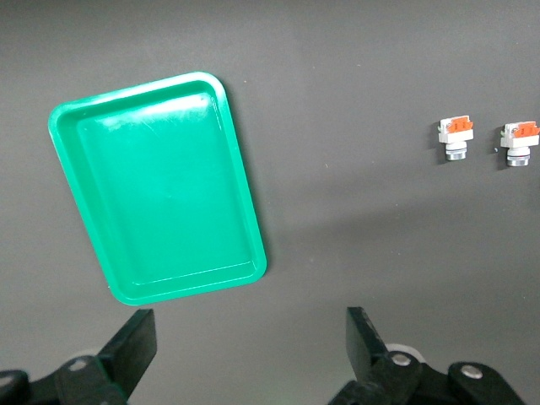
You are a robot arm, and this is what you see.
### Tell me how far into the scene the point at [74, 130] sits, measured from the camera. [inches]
19.4 inches.

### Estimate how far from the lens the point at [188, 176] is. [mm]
515 millimetres.

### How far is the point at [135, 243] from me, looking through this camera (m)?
0.545 metres.

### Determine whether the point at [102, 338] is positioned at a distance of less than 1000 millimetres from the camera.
Yes.

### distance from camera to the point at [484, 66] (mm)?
473 millimetres.

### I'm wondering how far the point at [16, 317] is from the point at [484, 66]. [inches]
34.6 inches.

